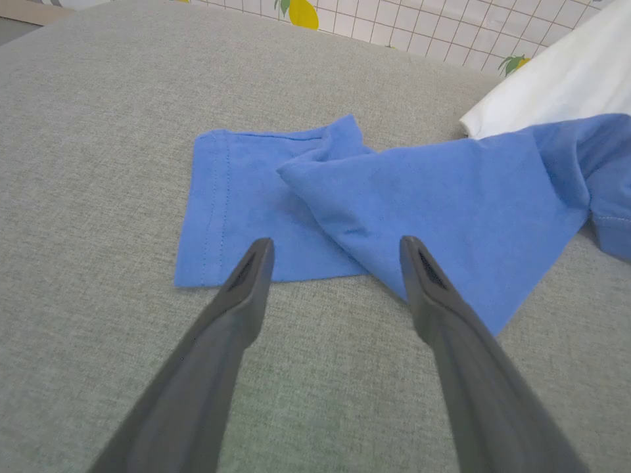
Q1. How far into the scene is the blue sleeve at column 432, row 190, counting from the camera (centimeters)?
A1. 17.1

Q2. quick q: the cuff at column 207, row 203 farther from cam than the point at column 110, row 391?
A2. yep

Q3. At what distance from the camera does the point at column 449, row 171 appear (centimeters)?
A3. 17.5

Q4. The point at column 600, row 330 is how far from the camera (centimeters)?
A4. 15.8

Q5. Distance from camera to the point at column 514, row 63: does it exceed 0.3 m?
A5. yep

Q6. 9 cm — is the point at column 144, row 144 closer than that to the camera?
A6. nope

